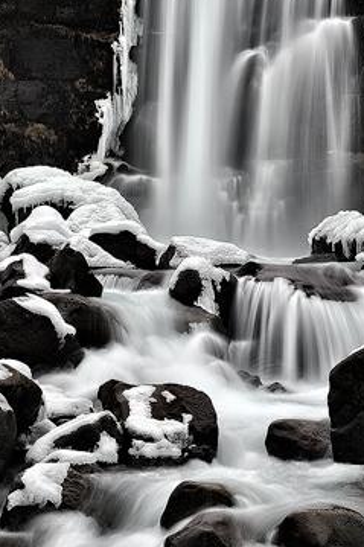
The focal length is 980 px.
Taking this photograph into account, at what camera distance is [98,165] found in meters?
26.8

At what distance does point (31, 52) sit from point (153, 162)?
462 cm

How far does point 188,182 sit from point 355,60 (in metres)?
5.54

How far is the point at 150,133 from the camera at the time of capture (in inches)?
1075

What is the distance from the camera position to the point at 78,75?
90.4 feet

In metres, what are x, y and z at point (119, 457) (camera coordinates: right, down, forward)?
(-0.60, 1.77, 9.35)

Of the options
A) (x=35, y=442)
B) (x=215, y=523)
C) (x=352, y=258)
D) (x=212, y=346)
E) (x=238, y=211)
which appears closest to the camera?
(x=215, y=523)

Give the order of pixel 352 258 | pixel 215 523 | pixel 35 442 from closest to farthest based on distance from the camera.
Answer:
pixel 215 523, pixel 35 442, pixel 352 258

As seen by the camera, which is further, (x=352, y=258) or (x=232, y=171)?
(x=232, y=171)

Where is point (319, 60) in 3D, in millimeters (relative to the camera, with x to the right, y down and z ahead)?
(3654, -5668, 26030)

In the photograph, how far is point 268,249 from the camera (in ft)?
83.4

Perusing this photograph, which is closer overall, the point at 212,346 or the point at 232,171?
the point at 212,346

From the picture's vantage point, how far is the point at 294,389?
13.9m

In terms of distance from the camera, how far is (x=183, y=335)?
47.1ft

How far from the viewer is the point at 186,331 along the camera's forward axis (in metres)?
14.4

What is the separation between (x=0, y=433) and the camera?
929 centimetres

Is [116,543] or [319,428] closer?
[116,543]

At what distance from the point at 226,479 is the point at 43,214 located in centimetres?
1060

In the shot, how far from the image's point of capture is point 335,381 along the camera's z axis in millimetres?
9572

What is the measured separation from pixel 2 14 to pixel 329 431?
20546 millimetres

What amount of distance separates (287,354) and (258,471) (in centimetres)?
512

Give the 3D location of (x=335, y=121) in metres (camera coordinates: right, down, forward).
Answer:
(4.11, -4.06, 26.05)

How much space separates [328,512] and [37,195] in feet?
50.6
